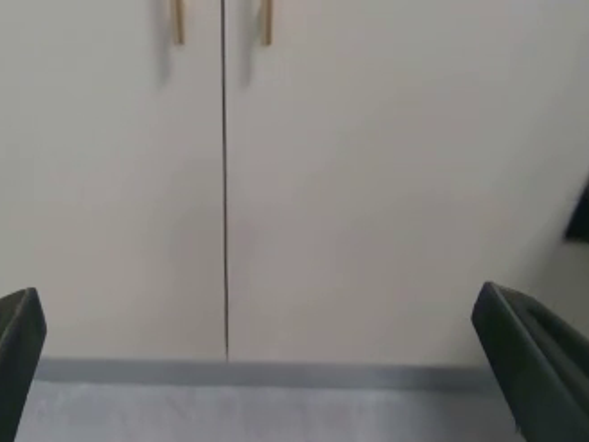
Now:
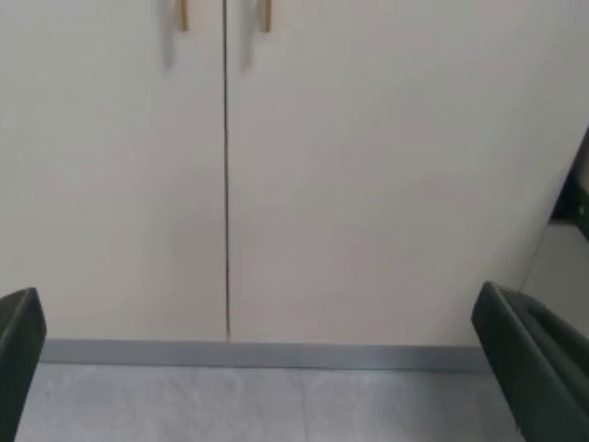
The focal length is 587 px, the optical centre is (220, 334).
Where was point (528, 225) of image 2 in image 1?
[540, 242]
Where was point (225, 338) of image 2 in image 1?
[224, 356]
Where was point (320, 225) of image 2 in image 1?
[323, 243]
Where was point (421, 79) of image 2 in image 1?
[429, 94]
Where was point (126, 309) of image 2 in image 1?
[122, 328]
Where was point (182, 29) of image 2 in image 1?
[178, 43]
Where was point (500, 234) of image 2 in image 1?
[510, 253]
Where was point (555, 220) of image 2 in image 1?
[569, 238]
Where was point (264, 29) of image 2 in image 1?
[265, 43]
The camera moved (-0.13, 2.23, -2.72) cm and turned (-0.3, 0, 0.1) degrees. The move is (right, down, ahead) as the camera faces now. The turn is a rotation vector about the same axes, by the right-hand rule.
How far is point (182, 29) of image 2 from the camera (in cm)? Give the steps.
In image 1: (178, 43)
Lens distortion: small
Without the rotation = (178, 43) rotated by (0.3, 0, -0.1) degrees = (177, 39)
Disparity in y = 39 − 29 = 10 px
Pixels from centre = 39 − 334 = -295 px
Depth = (focal length × move down − pixels from centre × move ahead) ÷ disparity = (587 × 2.23 − (-295) × (-2.72)) ÷ 10 = (1309.01 − 802.4) ÷ 10 = 506.61 ÷ 10 = 50.7 cm
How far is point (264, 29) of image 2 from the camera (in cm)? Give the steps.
In image 1: (265, 43)
Lens distortion: small
Without the rotation = (265, 43) rotated by (0.3, 0, -0.1) degrees = (265, 39)
Disparity in y = 39 − 29 = 10 px
Pixels from centre = 39 − 334 = -295 px
Depth = (focal length × move down − pixels from centre × move ahead) ÷ disparity = (587 × 2.23 − (-295) × (-2.72)) ÷ 10 = (1309.01 − 802.4) ÷ 10 = 506.61 ÷ 10 = 50.7 cm
